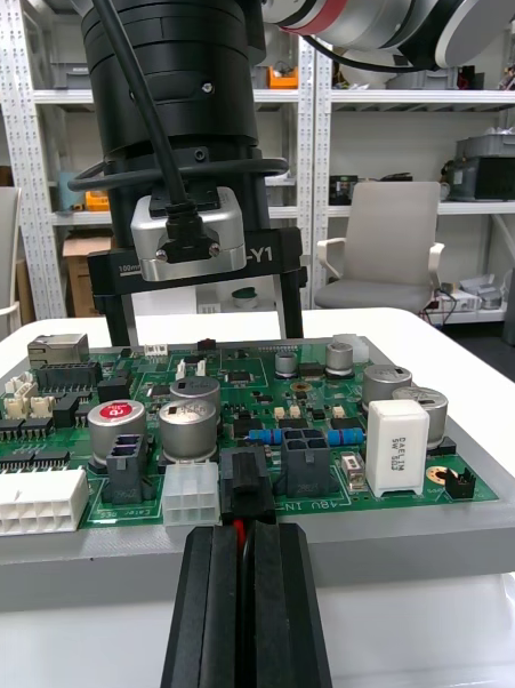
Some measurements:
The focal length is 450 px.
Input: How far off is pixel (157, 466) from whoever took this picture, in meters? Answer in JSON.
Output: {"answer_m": 0.148}
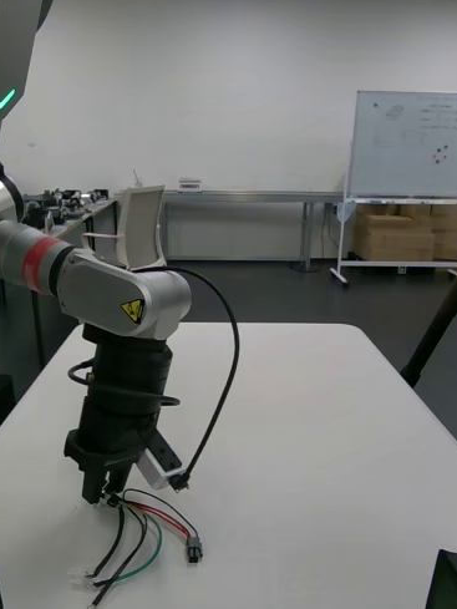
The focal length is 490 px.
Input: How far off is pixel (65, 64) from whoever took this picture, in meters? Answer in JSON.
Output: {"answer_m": 4.729}
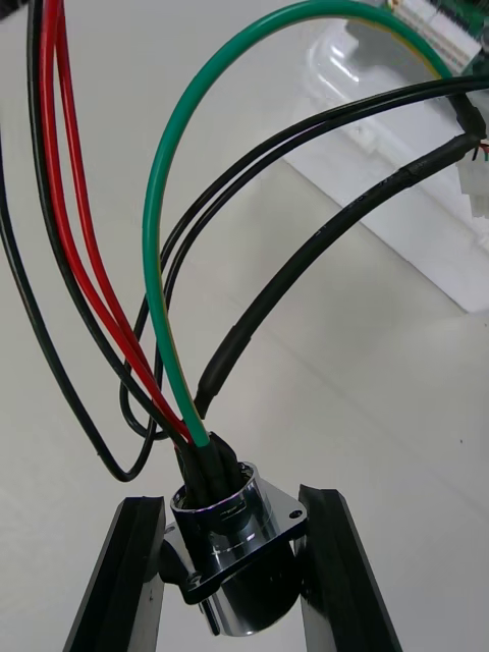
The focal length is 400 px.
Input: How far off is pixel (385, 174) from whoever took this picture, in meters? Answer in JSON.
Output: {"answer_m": 0.299}
